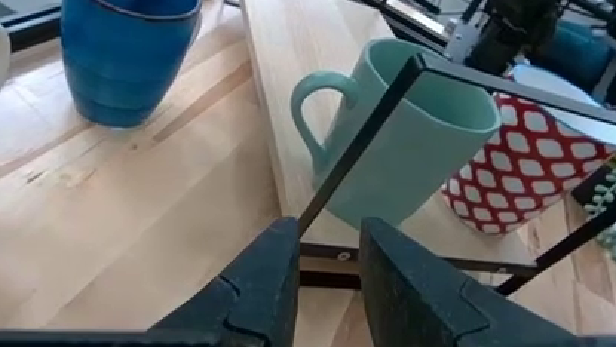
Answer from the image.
| depth order the spot at <37, 313> vs the spot at <512, 77> - farther | The spot at <512, 77>. |
| deeper object, the spot at <545, 43> vs the spot at <310, 187> | The spot at <545, 43>. |
| depth of the spot at <526, 269> | 0.358 m. |
